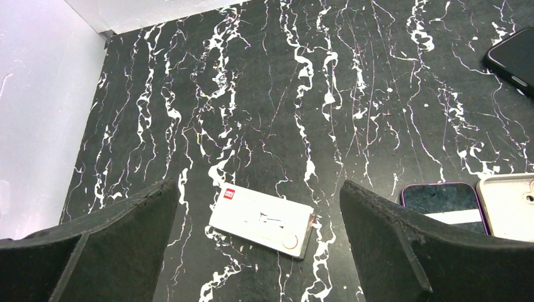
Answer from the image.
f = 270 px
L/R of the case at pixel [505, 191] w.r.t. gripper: Right
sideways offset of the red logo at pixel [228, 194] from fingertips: 3.7 centimeters to the left
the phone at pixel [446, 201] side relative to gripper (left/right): Right
